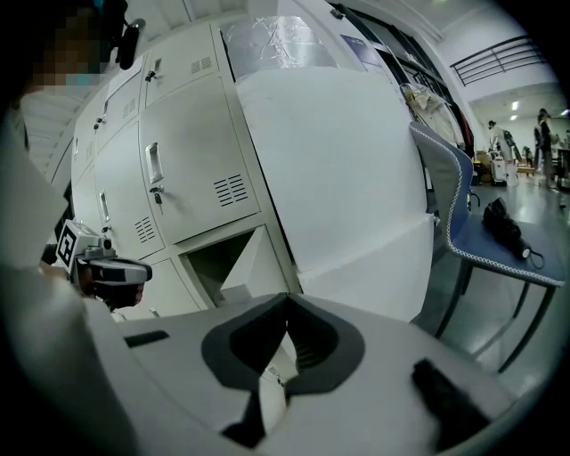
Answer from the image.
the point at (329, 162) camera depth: 28 cm
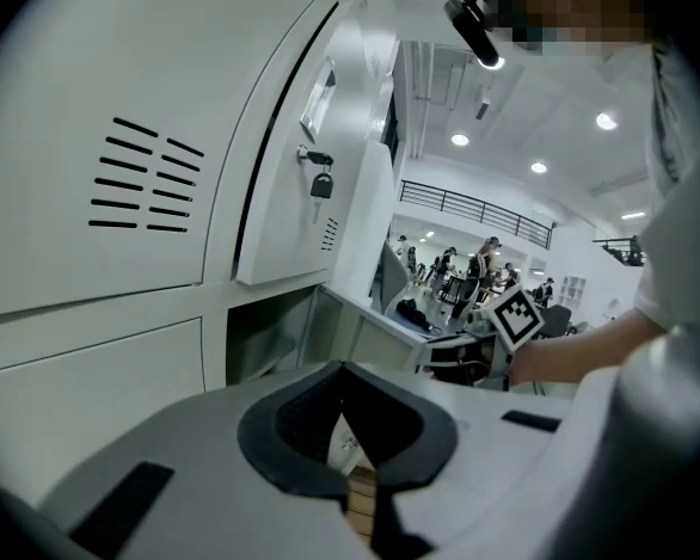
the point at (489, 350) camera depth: 20 cm
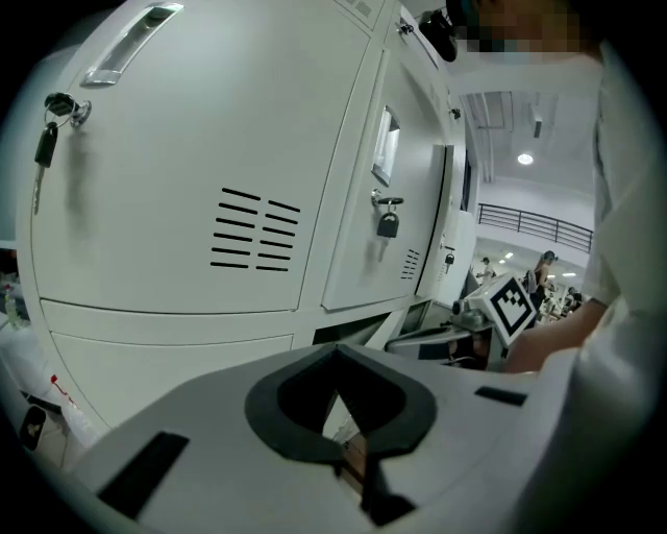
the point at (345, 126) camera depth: 14 cm
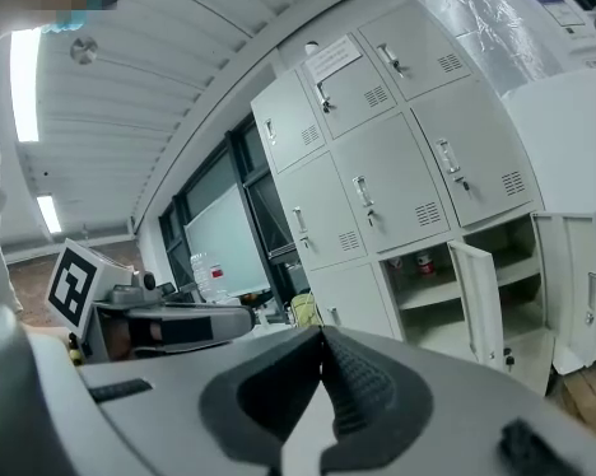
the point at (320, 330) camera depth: 10 cm
